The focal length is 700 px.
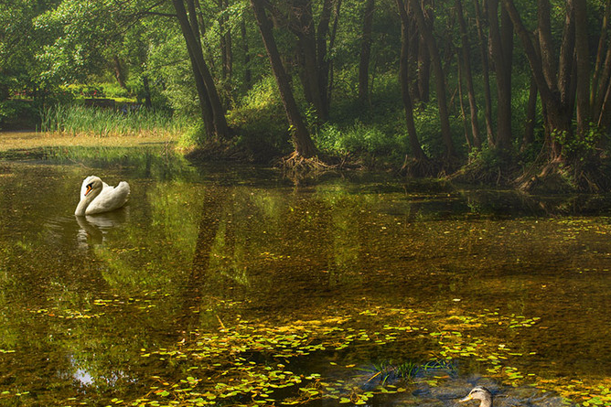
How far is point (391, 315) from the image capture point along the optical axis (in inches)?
281

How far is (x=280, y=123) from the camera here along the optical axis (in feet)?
76.0

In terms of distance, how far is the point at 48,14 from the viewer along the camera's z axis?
984 inches

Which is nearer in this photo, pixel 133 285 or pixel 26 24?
pixel 133 285

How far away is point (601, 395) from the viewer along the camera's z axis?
16.7ft

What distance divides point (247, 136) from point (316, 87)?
110 inches

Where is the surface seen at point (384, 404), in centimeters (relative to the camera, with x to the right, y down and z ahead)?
(58, 148, 508)

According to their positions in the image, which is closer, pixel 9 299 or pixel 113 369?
pixel 113 369

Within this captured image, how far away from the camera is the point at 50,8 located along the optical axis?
30157mm

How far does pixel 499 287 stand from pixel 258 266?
310cm

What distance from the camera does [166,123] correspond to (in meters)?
32.7

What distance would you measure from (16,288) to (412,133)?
12306mm

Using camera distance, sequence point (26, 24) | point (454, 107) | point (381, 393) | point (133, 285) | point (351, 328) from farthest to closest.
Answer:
point (26, 24)
point (454, 107)
point (133, 285)
point (351, 328)
point (381, 393)

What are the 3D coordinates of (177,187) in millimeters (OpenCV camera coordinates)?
(-3104, -394, 17148)

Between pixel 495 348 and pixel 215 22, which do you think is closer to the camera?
pixel 495 348

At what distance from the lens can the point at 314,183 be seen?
17978 mm

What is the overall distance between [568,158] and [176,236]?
28.1 ft

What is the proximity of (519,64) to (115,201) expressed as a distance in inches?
635

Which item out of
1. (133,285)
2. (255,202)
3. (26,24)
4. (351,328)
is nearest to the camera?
(351,328)

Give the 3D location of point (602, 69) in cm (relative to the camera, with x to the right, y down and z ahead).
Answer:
(664, -298, 1586)

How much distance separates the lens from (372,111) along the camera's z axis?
23.7m

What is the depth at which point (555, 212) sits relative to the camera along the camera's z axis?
41.9 ft

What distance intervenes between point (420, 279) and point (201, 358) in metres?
3.44
